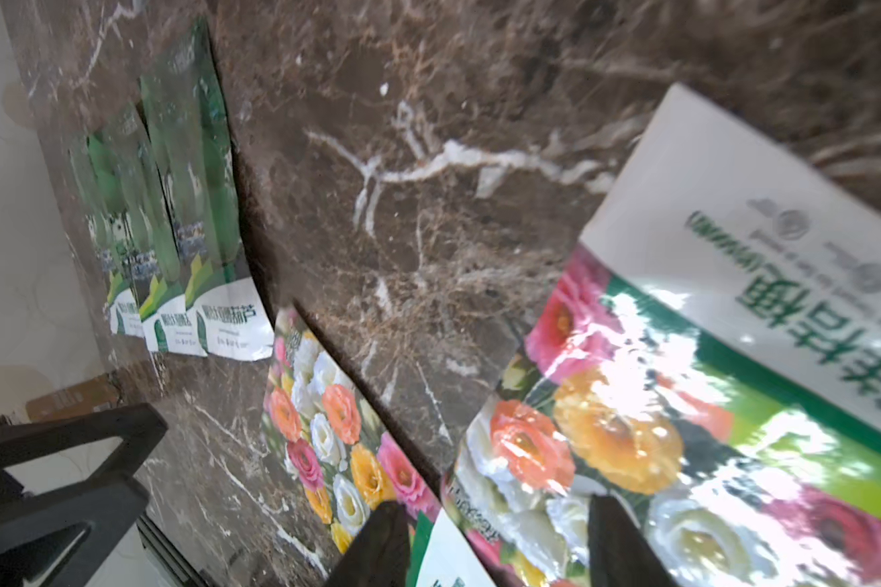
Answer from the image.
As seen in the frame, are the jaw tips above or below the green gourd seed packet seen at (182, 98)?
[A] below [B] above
A
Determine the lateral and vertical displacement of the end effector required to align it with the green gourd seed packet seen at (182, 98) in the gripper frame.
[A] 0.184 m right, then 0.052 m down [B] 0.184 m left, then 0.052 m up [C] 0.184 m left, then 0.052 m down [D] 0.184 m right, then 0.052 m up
B
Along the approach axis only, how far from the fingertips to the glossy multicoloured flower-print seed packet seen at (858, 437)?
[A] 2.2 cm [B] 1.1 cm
B
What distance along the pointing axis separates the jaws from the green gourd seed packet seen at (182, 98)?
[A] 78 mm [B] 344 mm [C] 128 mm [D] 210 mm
D
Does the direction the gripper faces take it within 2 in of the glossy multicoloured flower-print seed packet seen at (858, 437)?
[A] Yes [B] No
B
